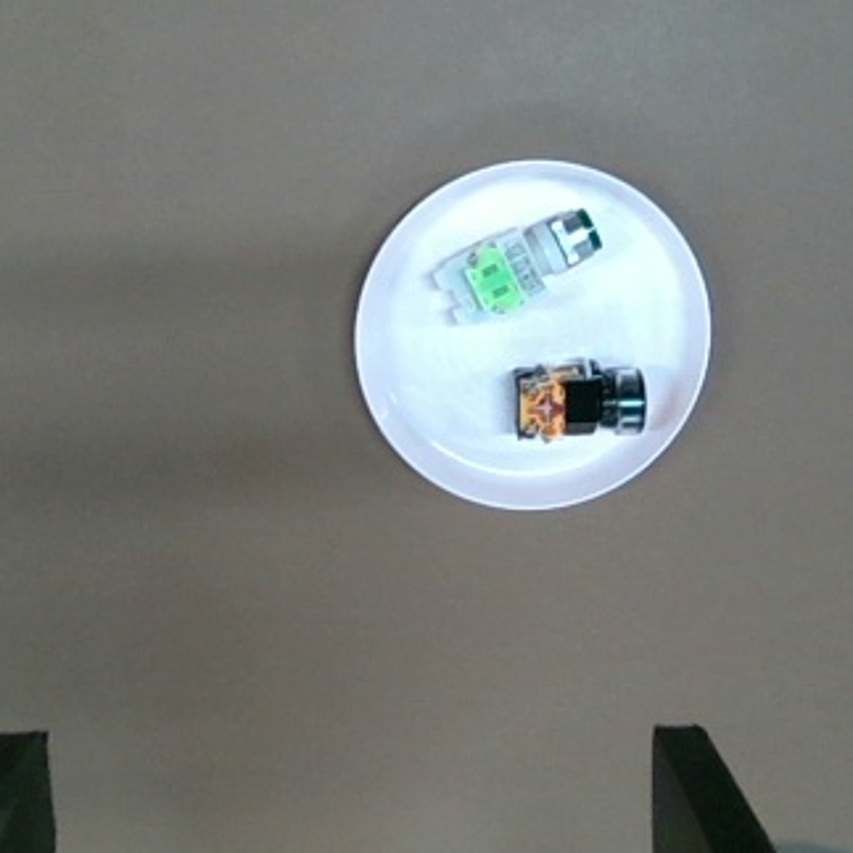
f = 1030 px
* **tool tip to the white plate at [632, 307] along axis:** 38.2 cm.
* **the white plate at [632, 307] horizontal offset from tool tip:** Right: 12.7 cm.
* **Up or down in image to aim the jaws at the white plate at [632, 307]:** Up.
